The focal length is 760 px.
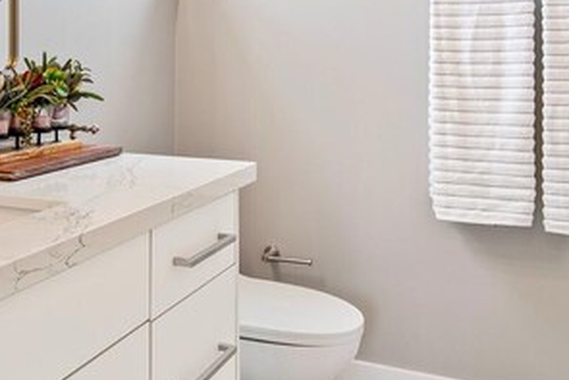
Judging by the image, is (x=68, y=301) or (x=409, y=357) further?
(x=409, y=357)

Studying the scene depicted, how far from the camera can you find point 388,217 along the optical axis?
235 centimetres

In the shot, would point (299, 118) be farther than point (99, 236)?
Yes

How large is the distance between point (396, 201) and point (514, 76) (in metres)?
0.48

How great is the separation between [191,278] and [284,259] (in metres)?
1.16

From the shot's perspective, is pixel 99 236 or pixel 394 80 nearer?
pixel 99 236

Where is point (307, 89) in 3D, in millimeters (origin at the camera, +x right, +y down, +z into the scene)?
(67, -312, 2377)

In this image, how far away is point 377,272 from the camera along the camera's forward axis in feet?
7.80

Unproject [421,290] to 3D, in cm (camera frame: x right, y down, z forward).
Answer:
(40, 30, 235)

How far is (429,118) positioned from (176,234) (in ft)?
3.96

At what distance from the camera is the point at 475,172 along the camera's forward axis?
7.13ft

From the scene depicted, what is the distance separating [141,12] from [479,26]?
0.96m

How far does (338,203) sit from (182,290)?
1189mm

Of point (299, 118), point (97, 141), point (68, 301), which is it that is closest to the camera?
point (68, 301)

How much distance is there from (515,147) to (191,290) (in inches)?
46.0

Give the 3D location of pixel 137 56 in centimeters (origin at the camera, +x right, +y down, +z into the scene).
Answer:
(-44, -40, 225)

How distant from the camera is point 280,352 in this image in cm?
185

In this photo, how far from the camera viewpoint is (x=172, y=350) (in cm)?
122

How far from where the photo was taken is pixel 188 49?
248cm

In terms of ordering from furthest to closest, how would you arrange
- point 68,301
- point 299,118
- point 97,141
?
point 299,118
point 97,141
point 68,301

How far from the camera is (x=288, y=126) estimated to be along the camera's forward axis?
2414 mm

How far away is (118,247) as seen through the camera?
3.40ft

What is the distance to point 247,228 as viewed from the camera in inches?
98.2
